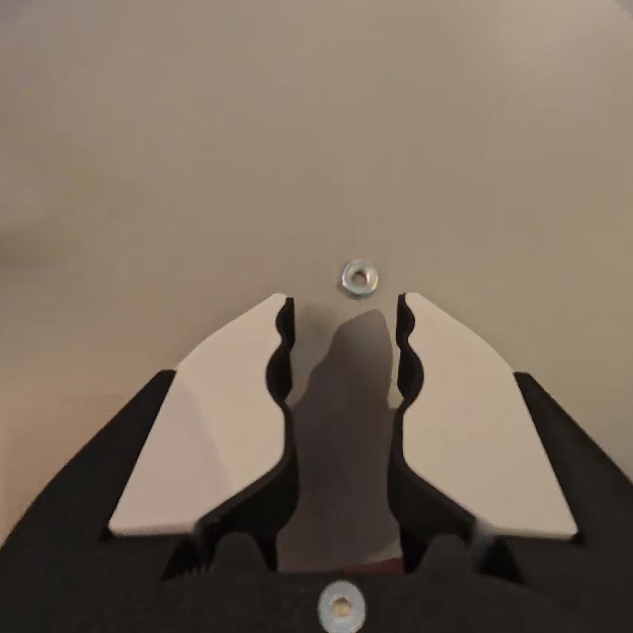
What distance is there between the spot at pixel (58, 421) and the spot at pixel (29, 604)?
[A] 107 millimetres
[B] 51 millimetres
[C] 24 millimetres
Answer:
A
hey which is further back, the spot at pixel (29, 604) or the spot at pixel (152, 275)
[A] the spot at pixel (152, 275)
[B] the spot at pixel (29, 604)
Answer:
A
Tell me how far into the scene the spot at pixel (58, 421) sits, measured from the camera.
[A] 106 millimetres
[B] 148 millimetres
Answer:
B
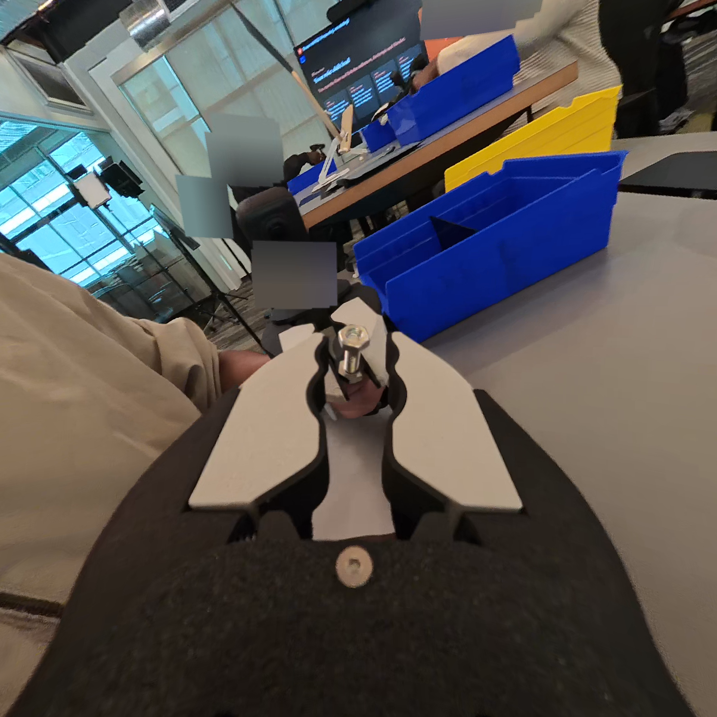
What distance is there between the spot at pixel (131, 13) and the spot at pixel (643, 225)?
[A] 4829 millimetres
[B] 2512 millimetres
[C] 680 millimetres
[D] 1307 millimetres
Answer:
A
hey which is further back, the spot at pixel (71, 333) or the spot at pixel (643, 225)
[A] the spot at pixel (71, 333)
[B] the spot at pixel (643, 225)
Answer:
B
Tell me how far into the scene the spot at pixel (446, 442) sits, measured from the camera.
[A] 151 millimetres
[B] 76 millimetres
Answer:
B
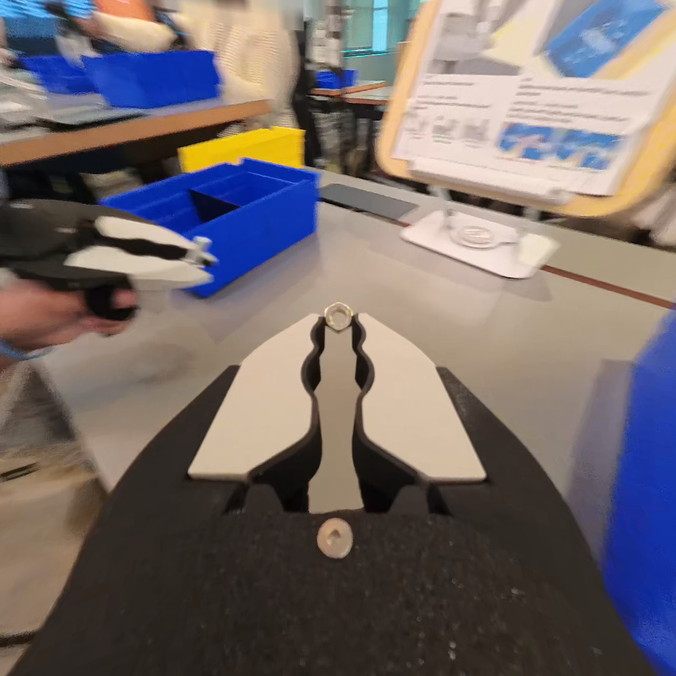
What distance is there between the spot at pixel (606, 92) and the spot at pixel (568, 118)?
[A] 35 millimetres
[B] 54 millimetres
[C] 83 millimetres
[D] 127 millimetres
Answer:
A
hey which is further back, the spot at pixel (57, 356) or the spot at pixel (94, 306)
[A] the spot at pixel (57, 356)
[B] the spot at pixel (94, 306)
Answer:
A
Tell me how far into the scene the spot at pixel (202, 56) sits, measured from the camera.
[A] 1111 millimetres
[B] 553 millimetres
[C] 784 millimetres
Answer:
C
